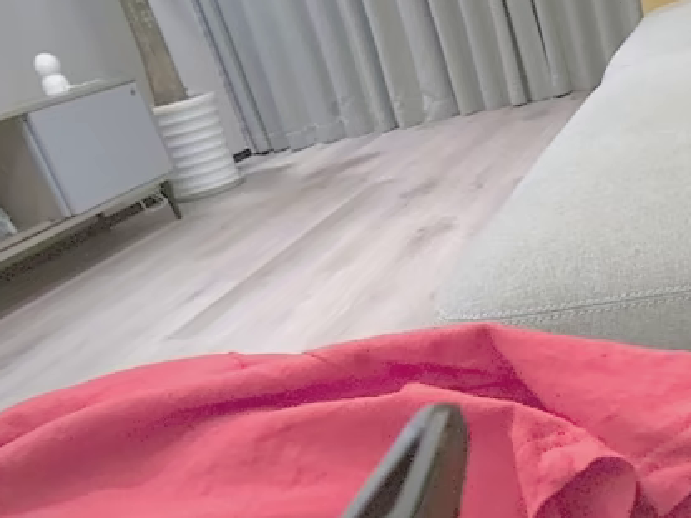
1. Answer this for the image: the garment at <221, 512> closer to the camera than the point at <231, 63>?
Yep.
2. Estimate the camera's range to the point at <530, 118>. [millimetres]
3290 mm.
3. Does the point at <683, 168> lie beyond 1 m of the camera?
Nope.
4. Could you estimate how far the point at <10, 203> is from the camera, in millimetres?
2894 mm.
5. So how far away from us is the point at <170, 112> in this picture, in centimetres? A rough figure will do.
340 cm.
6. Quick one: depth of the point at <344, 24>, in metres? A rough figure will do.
3.92 m.
